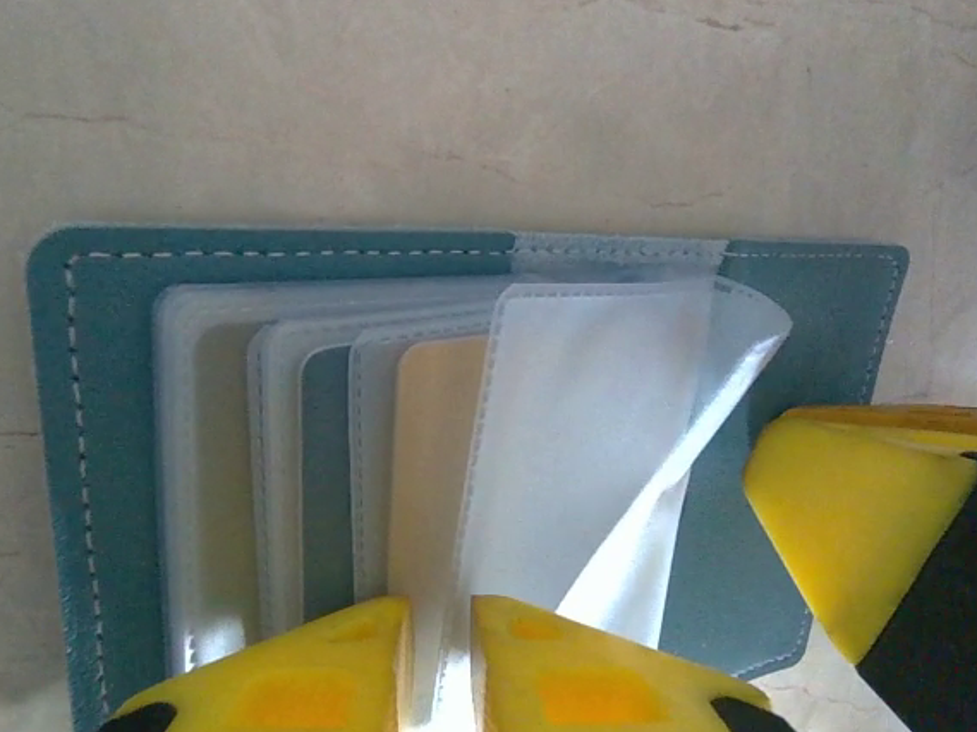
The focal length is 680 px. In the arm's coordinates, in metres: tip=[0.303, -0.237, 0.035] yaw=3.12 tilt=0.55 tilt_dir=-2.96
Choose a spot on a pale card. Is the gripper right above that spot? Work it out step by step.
Pale card: at (436, 461)
Going straight down, the gripper lands at: (412, 602)
Offset right in the picture: about 0.006 m
Offset up in the picture: about 0.021 m
Picture right, in the arm's axes = (cos(yaw), sin(yaw)) = (cos(3.12), sin(3.12)) = (-1.000, 0.022)
Picture up, in the arm's axes = (-sin(yaw), cos(yaw)) = (-0.022, -1.000)
Move = offset right * picture right + offset up * picture up = 0.006 * (-1.000, 0.022) + 0.021 * (-0.022, -1.000) = (-0.006, -0.021) m
New position = tip + move = (0.303, -0.237) + (-0.006, -0.021) = (0.297, -0.258) m
Length of the move = sqrt((-0.006)^2 + (-0.021)^2) = 0.022 m
Lined up (within 0.02 m)? 0.022 >= 0.02, so no
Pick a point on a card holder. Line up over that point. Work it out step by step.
Card holder: at (100, 476)
Going straight down, the gripper lands at: (412, 602)
Offset right in the picture: about -0.037 m
Offset up in the picture: about 0.028 m
Picture right, in the arm's axes = (cos(yaw), sin(yaw)) = (cos(3.12), sin(3.12)) = (-1.000, 0.022)
Picture up, in the arm's axes = (-sin(yaw), cos(yaw)) = (-0.022, -1.000)
Move = offset right * picture right + offset up * picture up = -0.037 * (-1.000, 0.022) + 0.028 * (-0.022, -1.000) = (0.036, -0.029) m
New position = tip + move = (0.303, -0.237) + (0.036, -0.029) = (0.339, -0.266) m
Length of the move = sqrt(0.036^2 + (-0.029)^2) = 0.046 m
Lined up to begin with (within 0.02 m)? 0.046 >= 0.02, so no
